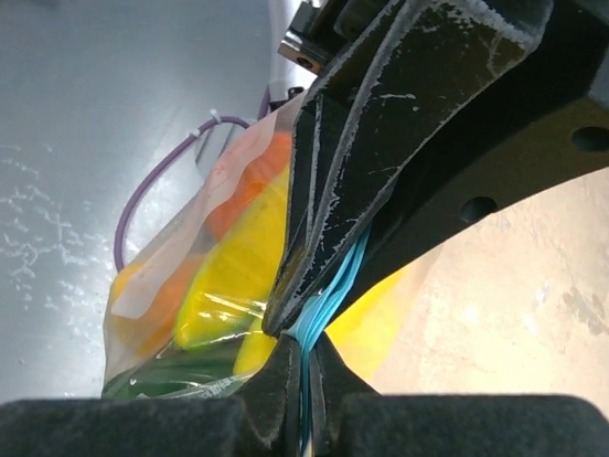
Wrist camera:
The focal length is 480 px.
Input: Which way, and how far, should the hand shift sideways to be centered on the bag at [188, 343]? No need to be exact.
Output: left by 4 cm
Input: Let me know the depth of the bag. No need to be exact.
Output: 17 cm
